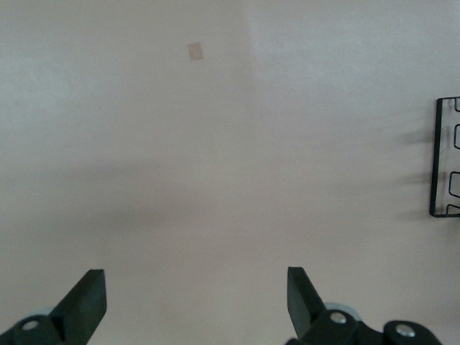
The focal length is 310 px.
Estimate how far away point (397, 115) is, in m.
0.563
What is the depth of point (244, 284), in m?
0.620
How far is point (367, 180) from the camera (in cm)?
58.4
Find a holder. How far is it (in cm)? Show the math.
Location: (446, 157)
Endpoints: (449, 97), (449, 217)
Apparent span = 217 − 97 = 120 px
Actual span ≈ 22.8 cm
Distance from the camera = focal length × actual span / apparent span = 310 × 22.8 / 120 = 58.9 cm
